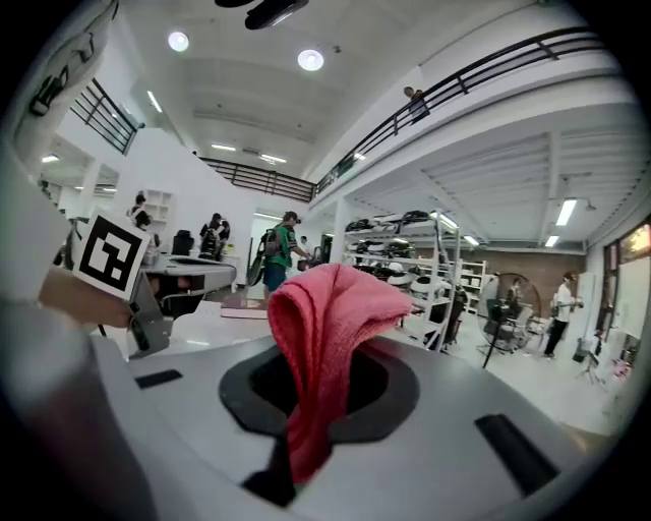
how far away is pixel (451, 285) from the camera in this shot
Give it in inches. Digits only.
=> 62.5
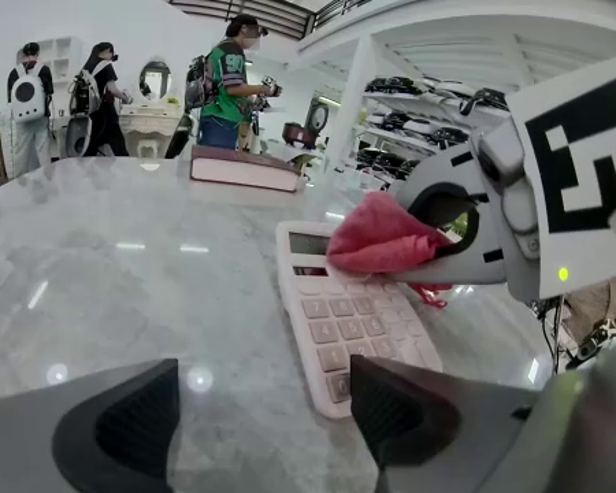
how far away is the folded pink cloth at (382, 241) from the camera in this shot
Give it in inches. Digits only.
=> 6.2
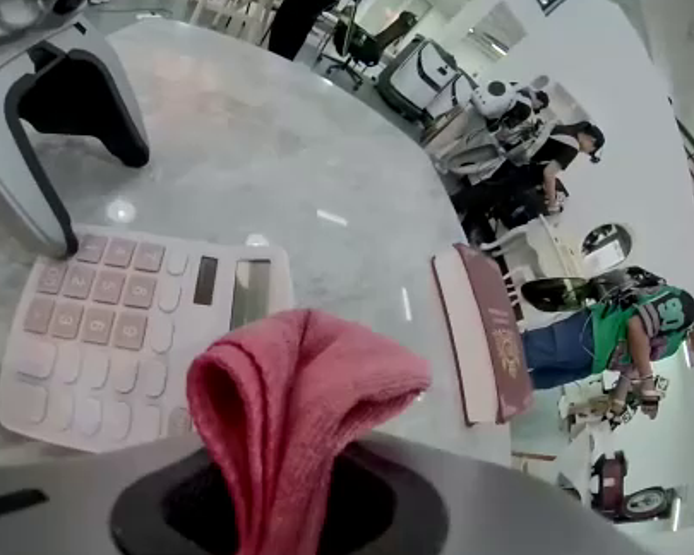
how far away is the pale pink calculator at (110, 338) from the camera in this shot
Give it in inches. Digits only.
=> 3.4
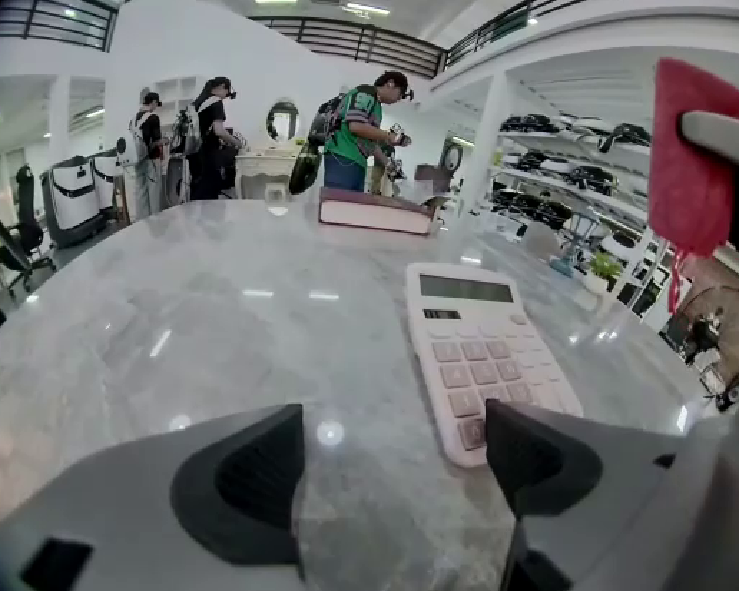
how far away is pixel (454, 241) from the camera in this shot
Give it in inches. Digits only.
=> 17.4
